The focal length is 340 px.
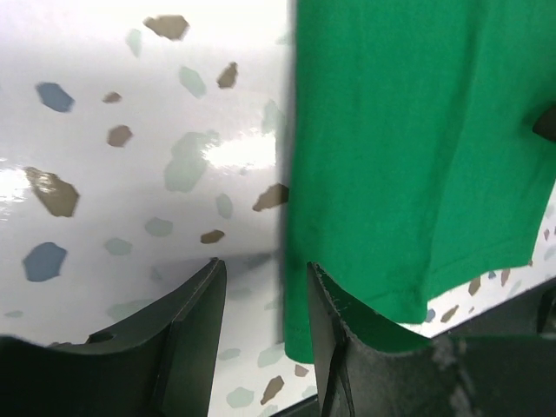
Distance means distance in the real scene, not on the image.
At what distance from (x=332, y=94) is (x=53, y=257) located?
0.123m

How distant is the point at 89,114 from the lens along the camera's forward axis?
0.356ft

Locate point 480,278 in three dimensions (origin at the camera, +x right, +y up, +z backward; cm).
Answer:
(15.6, -5.3, -26.6)

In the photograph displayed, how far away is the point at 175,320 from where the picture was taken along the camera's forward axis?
0.082 meters

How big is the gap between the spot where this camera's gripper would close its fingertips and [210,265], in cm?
2.5

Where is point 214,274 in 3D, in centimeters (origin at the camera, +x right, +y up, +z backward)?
(-2.5, -2.3, -12.2)

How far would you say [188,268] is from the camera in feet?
0.476

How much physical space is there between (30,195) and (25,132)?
0.81 inches

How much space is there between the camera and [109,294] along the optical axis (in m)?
0.133

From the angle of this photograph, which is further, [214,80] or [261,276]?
[261,276]

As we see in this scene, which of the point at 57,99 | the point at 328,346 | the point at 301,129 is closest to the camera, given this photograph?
the point at 328,346

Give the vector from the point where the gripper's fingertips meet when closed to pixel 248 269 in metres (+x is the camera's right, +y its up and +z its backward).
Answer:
(-0.008, -0.003, -0.012)

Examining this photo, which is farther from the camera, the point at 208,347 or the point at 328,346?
the point at 208,347

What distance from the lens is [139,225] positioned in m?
0.129

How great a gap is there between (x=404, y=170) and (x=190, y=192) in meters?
0.107

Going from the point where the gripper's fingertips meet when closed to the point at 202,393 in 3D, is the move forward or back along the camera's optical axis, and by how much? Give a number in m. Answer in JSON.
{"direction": "back", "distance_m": 0.046}

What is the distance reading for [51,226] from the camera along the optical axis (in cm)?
11.5

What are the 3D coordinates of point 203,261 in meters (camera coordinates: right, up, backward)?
(-0.035, -0.022, -0.147)

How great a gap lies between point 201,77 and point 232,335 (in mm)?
121

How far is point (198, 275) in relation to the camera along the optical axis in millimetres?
120

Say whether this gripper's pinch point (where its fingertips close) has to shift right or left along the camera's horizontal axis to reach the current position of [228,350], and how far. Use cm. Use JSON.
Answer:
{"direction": "left", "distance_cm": 2.0}

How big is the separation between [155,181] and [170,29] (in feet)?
0.171

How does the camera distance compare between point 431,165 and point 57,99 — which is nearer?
point 57,99

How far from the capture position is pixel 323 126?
0.144 m

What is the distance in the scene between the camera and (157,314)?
3.38 inches

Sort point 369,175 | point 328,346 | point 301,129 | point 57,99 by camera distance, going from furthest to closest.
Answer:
point 369,175 → point 301,129 → point 57,99 → point 328,346

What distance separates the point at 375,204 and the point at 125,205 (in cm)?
11.5
